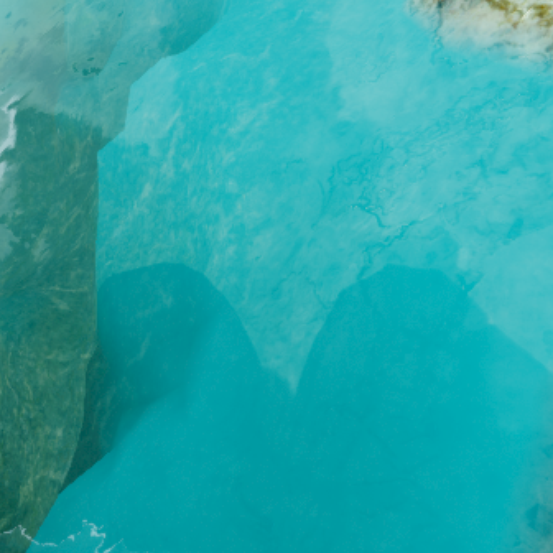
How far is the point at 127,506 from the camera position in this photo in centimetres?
622

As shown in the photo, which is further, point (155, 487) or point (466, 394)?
point (155, 487)

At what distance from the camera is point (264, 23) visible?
31.8ft

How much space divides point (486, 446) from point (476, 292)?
1531mm

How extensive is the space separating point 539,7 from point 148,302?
715 cm

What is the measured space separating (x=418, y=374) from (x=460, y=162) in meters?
2.58

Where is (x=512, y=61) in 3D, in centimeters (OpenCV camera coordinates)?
(271, -254, 681)

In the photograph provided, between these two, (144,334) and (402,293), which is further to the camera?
(144,334)

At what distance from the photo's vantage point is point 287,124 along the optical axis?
26.3 ft

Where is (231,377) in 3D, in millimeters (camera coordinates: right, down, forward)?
(-638, 1336, 6921)

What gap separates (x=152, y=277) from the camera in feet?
32.0

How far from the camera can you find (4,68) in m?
24.3

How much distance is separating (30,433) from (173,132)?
879 cm

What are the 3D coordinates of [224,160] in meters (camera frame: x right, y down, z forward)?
(-0.87, -1.84, 8.36)

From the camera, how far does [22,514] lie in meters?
12.5

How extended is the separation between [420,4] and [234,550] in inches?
294

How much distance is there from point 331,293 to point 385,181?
1582mm

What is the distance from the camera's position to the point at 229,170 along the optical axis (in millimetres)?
8219

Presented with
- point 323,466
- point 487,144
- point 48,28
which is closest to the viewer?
point 323,466

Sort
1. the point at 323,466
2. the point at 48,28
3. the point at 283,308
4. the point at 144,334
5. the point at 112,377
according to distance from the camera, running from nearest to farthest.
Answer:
the point at 323,466
the point at 283,308
the point at 144,334
the point at 112,377
the point at 48,28

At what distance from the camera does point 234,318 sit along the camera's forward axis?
24.9 ft

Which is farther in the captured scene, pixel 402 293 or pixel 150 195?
pixel 150 195

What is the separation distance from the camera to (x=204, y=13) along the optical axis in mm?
14908
